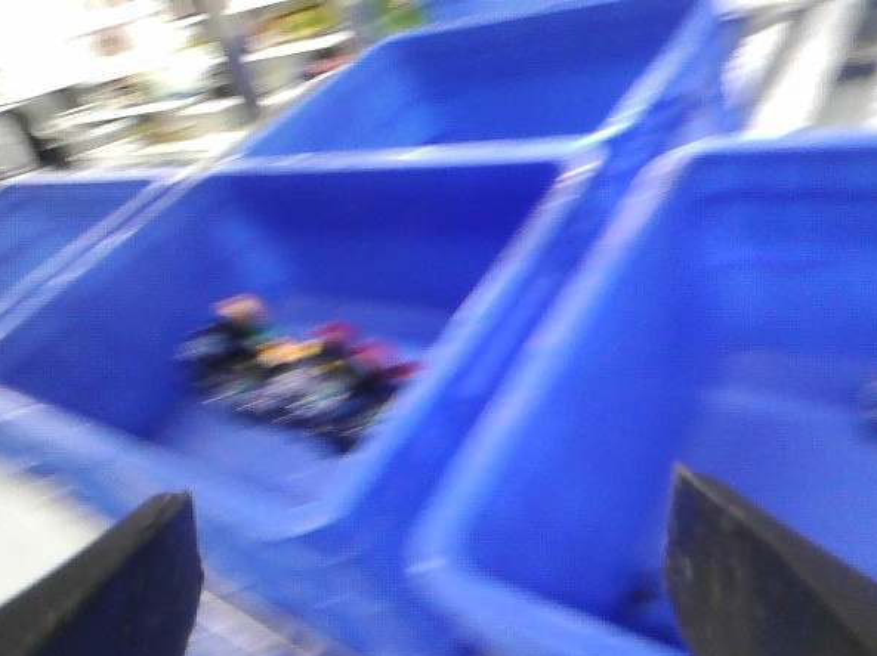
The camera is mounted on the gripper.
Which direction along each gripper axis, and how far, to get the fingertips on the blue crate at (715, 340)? right by 18.9cm, then down by 9.9cm, then forward by 35.2cm
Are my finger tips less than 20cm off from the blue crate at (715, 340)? nope
